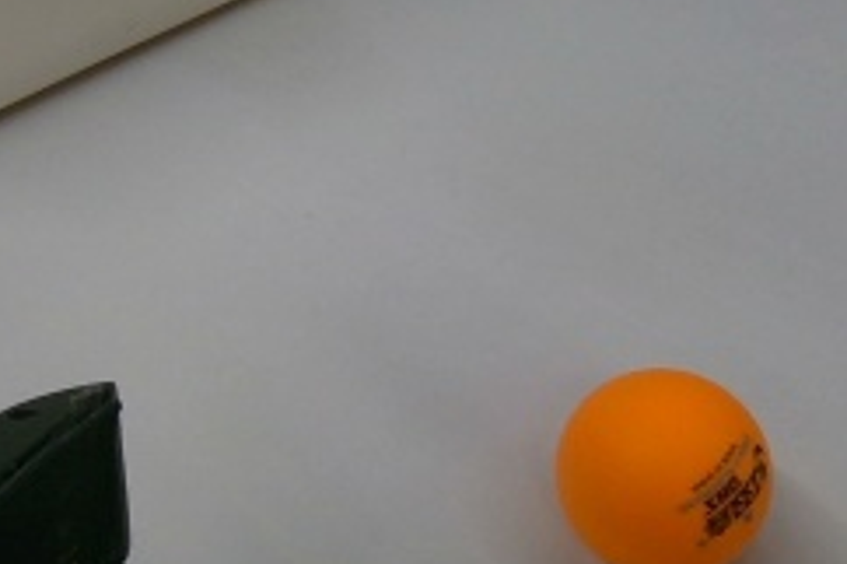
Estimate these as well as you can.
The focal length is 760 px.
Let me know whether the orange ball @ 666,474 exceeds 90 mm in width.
No
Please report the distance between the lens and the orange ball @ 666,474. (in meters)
The orange ball @ 666,474 sits about 0.132 m away.
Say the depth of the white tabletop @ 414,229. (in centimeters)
Somewhere near 22.6 cm.
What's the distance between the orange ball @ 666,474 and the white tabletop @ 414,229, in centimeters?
roughly 11.9 cm
